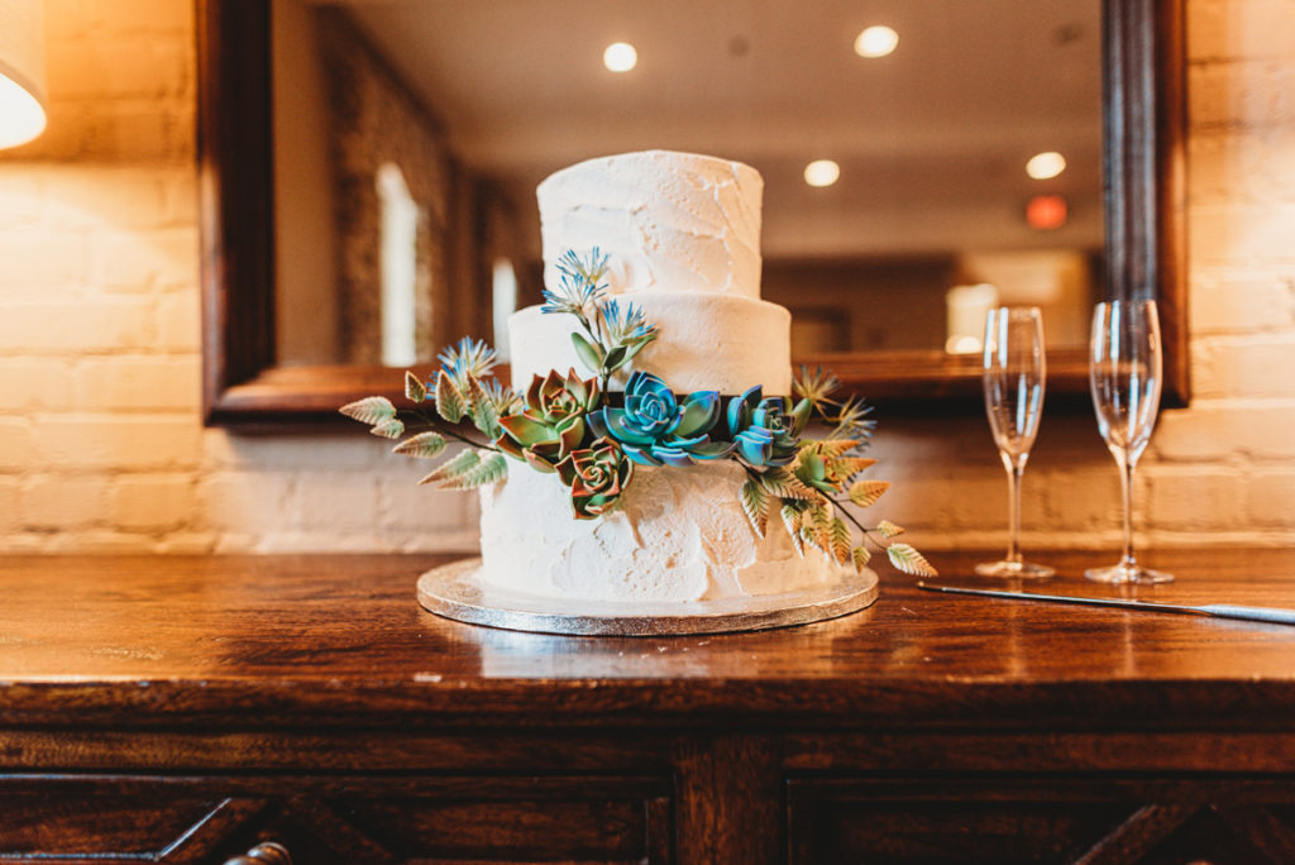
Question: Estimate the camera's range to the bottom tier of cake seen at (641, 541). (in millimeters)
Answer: 616

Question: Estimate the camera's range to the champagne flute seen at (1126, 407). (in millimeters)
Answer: 744

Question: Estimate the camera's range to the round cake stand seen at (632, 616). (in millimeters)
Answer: 577

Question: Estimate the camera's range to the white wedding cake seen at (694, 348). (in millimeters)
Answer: 629

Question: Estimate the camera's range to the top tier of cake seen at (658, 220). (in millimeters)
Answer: 644

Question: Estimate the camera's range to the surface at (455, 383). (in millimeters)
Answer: 670

